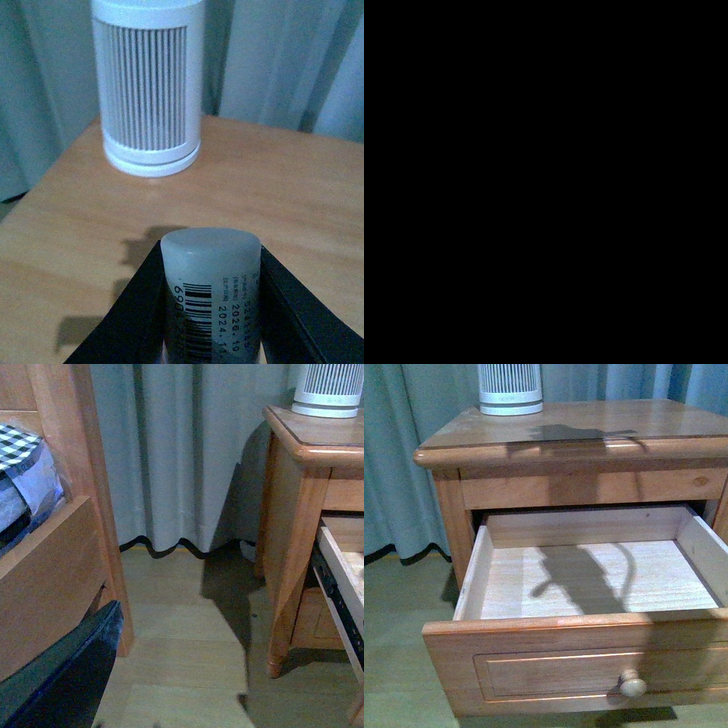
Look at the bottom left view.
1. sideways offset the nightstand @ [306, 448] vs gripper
right: 10.6 cm
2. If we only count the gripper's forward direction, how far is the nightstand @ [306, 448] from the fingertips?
31.2 cm
